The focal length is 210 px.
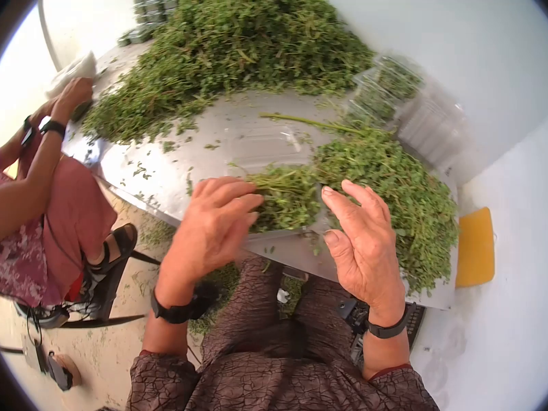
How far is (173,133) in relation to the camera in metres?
0.356

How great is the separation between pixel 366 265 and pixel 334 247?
0.122 feet

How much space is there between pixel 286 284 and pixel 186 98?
85.7cm

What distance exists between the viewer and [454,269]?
11.71 inches

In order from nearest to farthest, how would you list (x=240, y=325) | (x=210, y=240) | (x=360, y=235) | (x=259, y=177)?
(x=360, y=235) < (x=210, y=240) < (x=259, y=177) < (x=240, y=325)

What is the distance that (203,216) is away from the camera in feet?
0.696

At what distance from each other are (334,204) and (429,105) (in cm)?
28.2

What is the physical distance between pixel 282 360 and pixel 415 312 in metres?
0.821

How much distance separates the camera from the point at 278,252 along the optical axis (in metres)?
0.297

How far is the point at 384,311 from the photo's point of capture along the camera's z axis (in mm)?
195

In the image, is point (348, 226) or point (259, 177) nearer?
point (348, 226)

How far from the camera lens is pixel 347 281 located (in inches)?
7.67

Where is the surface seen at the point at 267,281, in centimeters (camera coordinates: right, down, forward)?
(-1.6, 16.4, 43.3)

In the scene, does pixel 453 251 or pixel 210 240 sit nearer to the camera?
pixel 210 240

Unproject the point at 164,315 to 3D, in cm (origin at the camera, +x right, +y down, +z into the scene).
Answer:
(-13.9, 13.6, 21.2)

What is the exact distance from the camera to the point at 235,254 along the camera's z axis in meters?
0.236

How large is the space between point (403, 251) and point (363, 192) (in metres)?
0.164

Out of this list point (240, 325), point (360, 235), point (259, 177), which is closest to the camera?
point (360, 235)

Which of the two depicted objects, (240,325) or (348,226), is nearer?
(348,226)

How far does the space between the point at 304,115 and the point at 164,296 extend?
405 mm

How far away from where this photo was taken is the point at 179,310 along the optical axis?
0.221 metres

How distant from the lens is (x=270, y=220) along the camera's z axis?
27.1 cm

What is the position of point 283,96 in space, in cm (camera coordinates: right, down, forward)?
(1.9, -24.5, 42.9)
